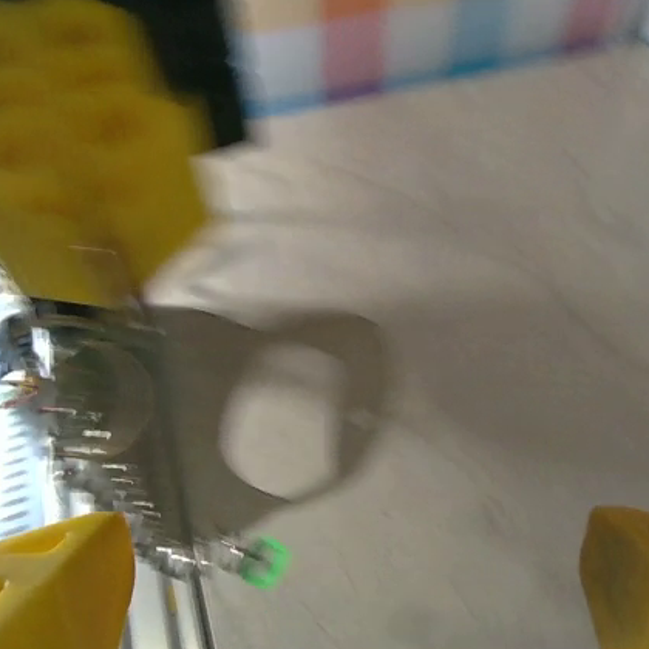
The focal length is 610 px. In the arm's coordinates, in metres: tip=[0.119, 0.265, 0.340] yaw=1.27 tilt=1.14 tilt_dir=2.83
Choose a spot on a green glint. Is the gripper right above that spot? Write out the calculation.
Green glint: pixel (265, 561)
Going straight down, the gripper lands: below the picture
Offset right in the picture ≈ -0.053 m
Offset up in the picture ≈ 0.099 m
Picture right, in the arm's axes = (cos(yaw), sin(yaw)) = (cos(1.27), sin(1.27)) = (0.296, 0.955)
Picture up, in the arm's axes = (-sin(yaw), cos(yaw)) = (-0.955, 0.296)
Move = offset right × picture right + offset up × picture up = -0.053 × (0.296, 0.955) + 0.099 × (-0.955, 0.296) = (-0.110, -0.021) m
New position = tip + move = (0.119, 0.265) + (-0.110, -0.021) = (0.009, 0.244) m
Distance to move = √((-0.110)² + (-0.021)²) = 0.112 m
Lined up (within 0.02 m)? 0.112 ≥ 0.02, so no
